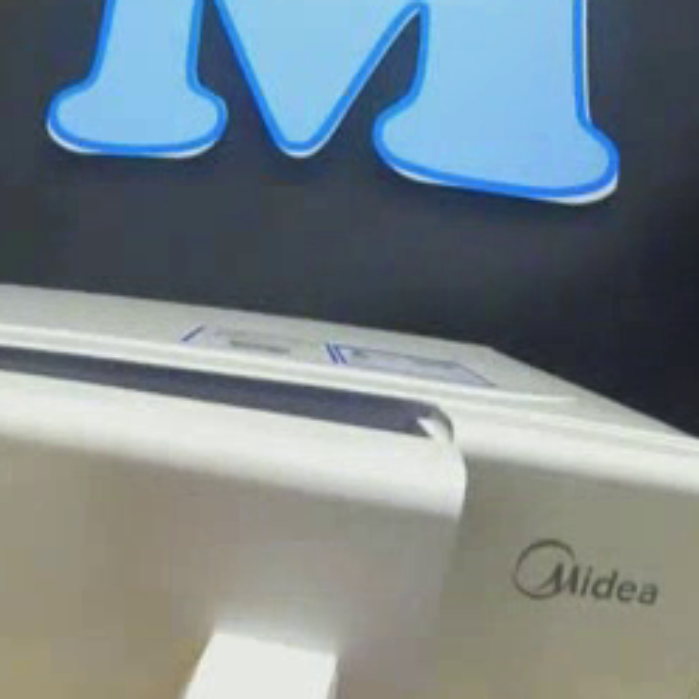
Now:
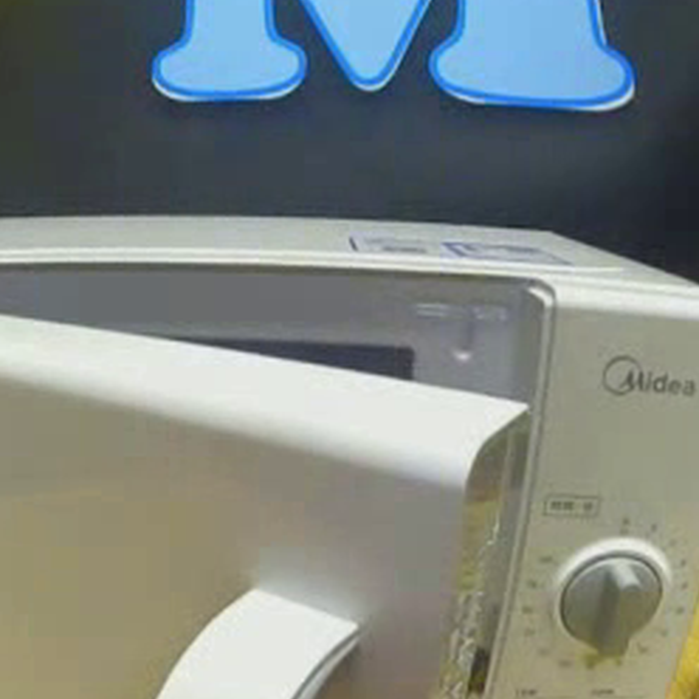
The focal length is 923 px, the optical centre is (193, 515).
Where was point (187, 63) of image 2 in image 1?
[89, 107]
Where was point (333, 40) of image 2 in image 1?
[263, 93]
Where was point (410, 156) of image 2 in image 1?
[333, 240]
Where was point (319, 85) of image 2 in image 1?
[239, 146]
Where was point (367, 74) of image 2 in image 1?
[297, 137]
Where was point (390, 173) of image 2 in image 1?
[306, 259]
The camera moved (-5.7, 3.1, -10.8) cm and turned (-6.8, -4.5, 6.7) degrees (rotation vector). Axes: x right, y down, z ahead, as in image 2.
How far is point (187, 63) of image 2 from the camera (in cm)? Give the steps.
Match in image 1: (89, 107)
Lens distortion: too large to triangulate
Depth: about 59.9 cm
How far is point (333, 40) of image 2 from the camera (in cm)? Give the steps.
Match in image 1: (263, 93)
Lens distortion: too large to triangulate
Depth: about 57.3 cm
